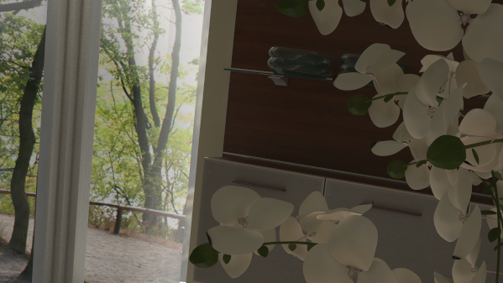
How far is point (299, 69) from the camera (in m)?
3.23
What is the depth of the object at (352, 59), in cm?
311.9
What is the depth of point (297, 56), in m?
3.22
